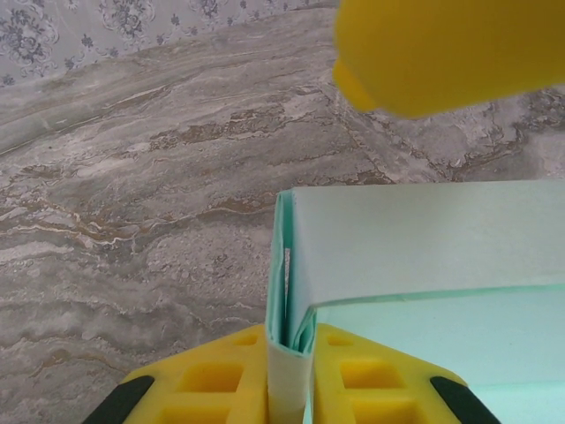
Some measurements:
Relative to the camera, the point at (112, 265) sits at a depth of 189 mm.
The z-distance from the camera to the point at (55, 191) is 232 mm.
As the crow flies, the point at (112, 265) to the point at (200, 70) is 263 mm.
